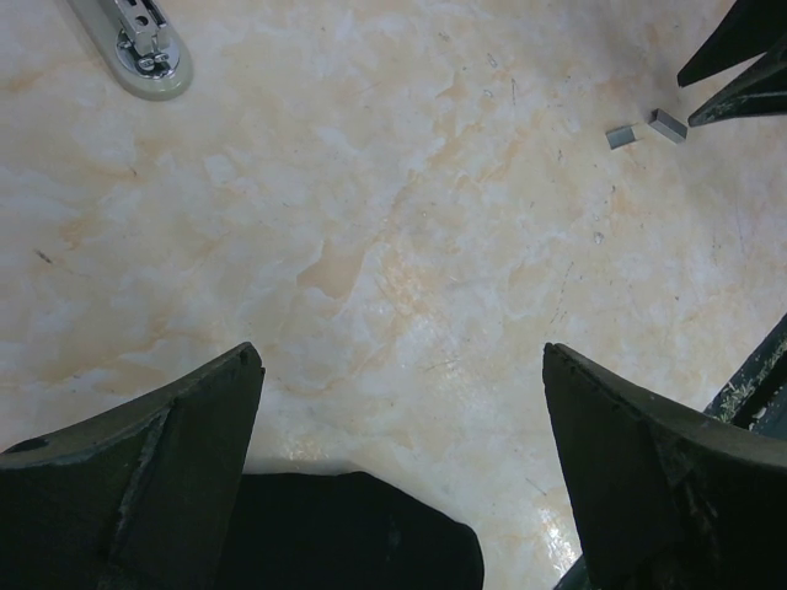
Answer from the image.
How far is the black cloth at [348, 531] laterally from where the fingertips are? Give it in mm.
left 26
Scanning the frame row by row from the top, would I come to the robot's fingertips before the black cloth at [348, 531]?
yes
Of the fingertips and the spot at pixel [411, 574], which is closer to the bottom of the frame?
the spot at pixel [411, 574]
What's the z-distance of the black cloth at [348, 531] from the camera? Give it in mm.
240
